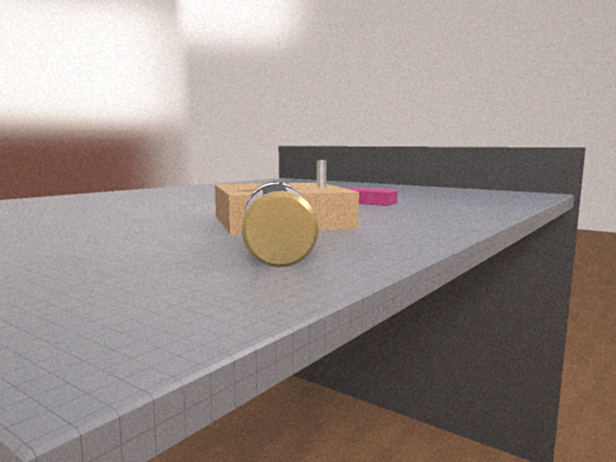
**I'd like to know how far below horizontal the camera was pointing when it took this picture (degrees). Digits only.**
10

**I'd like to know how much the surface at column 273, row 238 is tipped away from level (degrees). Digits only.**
90

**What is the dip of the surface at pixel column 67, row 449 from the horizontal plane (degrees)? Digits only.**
90

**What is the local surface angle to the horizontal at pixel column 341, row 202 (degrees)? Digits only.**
90

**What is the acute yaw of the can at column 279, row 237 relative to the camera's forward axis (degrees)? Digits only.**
6

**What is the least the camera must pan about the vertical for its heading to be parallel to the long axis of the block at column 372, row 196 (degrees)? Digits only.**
58

